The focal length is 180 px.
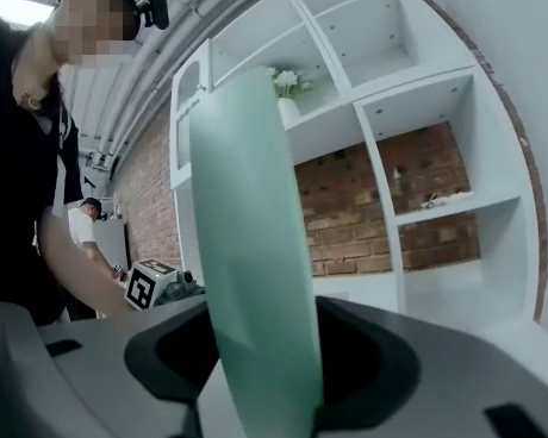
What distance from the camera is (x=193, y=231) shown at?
717mm

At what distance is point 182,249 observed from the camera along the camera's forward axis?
668mm

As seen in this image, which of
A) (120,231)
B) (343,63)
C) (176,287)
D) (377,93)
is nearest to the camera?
(176,287)

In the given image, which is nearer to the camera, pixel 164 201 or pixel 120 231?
pixel 164 201

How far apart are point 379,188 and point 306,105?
1.554ft

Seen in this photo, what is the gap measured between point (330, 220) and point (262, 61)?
609 mm

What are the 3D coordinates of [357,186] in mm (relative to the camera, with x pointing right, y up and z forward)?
(296, 113, 596)

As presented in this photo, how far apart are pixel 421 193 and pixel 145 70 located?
7.807 feet

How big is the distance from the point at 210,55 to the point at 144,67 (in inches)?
56.61

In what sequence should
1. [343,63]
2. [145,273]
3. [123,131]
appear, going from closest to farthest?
[145,273]
[343,63]
[123,131]

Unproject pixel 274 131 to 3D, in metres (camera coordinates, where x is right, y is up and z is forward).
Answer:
(0.000, 0.033, 0.063)

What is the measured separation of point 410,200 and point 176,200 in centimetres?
85.6

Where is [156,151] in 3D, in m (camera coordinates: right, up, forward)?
(-1.161, 0.658, 1.520)

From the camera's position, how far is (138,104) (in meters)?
1.431

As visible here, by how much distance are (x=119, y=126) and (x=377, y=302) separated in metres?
2.855

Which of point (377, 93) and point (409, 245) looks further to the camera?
point (409, 245)

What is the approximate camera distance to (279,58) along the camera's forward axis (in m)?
0.469

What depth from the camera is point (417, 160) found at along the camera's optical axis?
48.2 centimetres

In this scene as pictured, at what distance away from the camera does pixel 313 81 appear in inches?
20.75

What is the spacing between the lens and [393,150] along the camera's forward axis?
52.0 centimetres

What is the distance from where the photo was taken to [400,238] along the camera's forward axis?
523mm

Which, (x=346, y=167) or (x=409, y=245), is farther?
(x=346, y=167)

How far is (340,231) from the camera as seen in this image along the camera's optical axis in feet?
2.089
